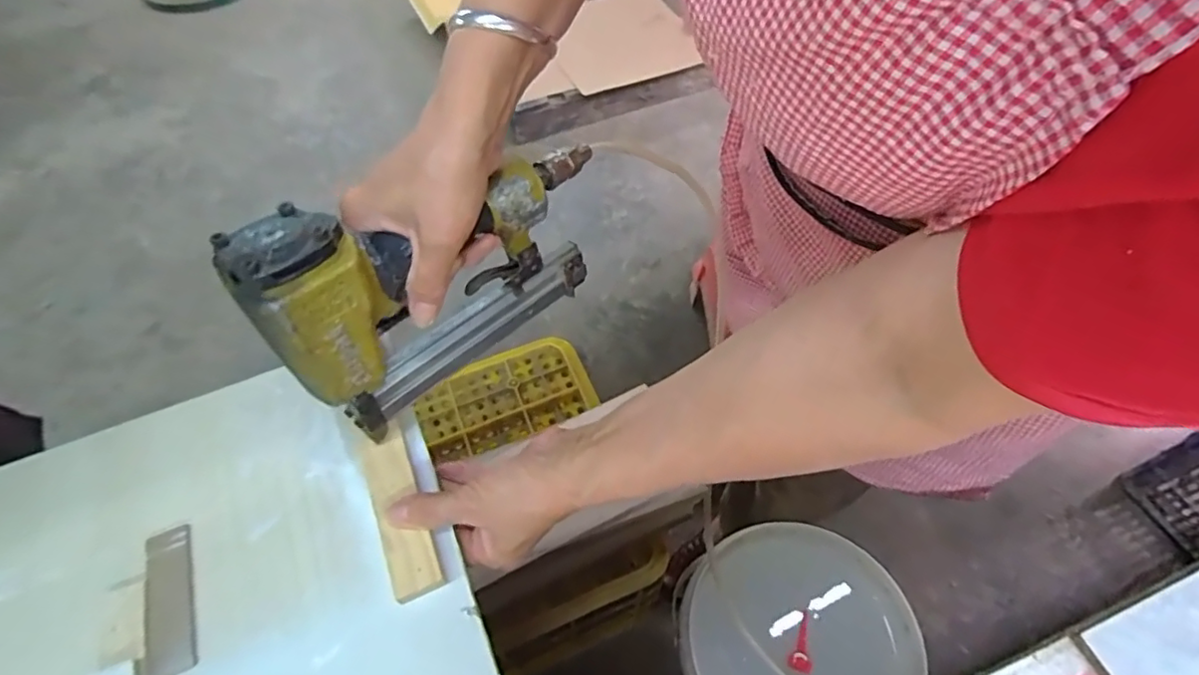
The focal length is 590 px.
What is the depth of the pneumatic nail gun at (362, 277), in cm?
38.6
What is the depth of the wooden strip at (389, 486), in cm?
39.4
